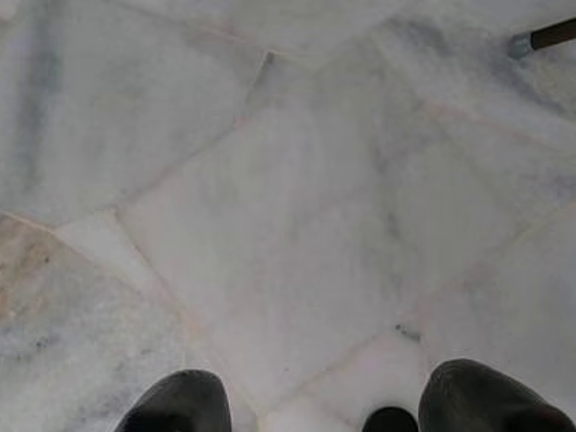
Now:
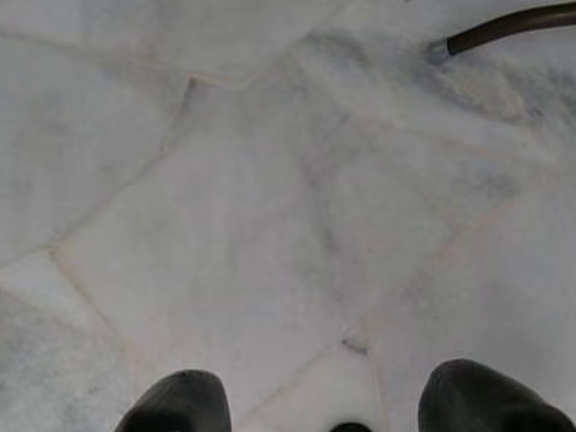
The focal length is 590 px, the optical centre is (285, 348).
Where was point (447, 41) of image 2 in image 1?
[531, 35]
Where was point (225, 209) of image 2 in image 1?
[291, 185]
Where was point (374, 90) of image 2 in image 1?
[450, 79]
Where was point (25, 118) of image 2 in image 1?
[102, 79]
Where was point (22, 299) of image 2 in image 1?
[84, 255]
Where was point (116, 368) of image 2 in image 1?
[170, 332]
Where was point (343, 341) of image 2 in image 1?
[397, 326]
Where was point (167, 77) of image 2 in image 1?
[245, 50]
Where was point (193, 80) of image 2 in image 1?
[270, 55]
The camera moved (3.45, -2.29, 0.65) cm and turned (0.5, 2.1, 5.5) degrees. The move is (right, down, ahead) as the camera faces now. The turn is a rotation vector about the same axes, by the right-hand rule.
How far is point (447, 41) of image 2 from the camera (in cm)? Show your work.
Match in image 1: (531, 35)
Lens distortion: small
With the camera's turn undone = (531, 35) rotated by (-0.5, -2.1, -5.5) degrees = (475, 25)
Disparity in x = 475 − 447 = 28 px
Pixels from centre = 475 − 285 = 190 px
Depth = (focal length × move right − pixels from centre × move ahead) / disparity = (590 × 3.45 − 190 × 0.65) / 28 = (2035.5 − 123.5) / 28 = 1912 / 28 = 68.3 cm
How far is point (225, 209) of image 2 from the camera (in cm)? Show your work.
Match in image 1: (291, 185)
Lens distortion: small
With the camera's turn undone = (291, 185) rotated by (-0.5, -2.1, -5.5) degrees = (254, 192)
Disparity in x = 254 − 225 = 29 px
Pixels from centre = 254 − 285 = -31 px
Depth = (focal length × move right − pixels from centre × move ahead) / disparity = (590 × 3.45 − (-31) × 0.65) / 29 = (2035.5 − (-20.15)) / 29 = 2055.65 / 29 = 70.9 cm
